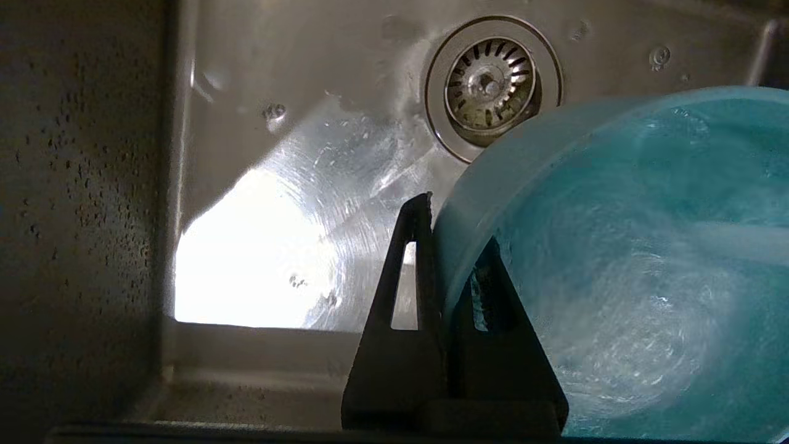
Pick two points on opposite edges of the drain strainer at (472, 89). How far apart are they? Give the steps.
True size ≈ 11.8 cm
Endpoints: (428, 118), (547, 42)
Size in pixels = sqrt((547 - 428)^2 + (118 - 42)^2) = 141 px
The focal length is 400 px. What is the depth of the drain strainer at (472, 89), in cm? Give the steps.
Distance = focal length * true size / size in pixels = 400 * 11.8 / 141 = 33.5 cm
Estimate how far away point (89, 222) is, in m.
0.210
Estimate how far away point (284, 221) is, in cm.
32.4
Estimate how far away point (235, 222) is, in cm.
31.6
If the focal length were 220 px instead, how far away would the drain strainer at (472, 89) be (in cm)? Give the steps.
Distance = focal length * true size / size in pixels = 220 * 11.8 / 141 = 18.4 cm
